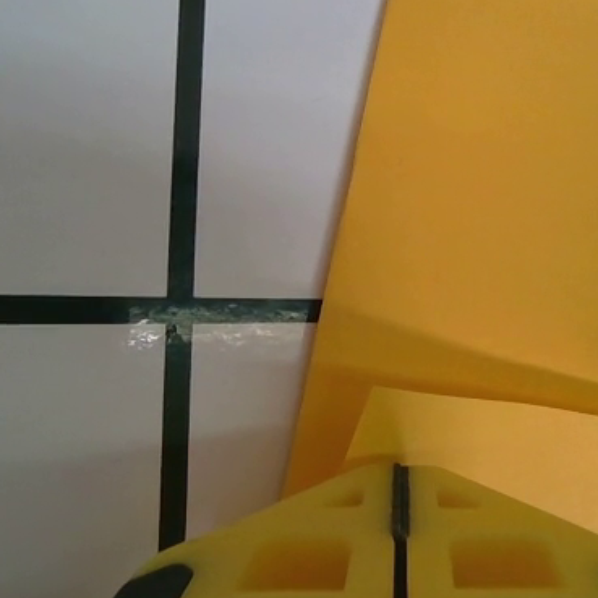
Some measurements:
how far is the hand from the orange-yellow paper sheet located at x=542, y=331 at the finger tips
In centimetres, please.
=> approx 5.0 centimetres
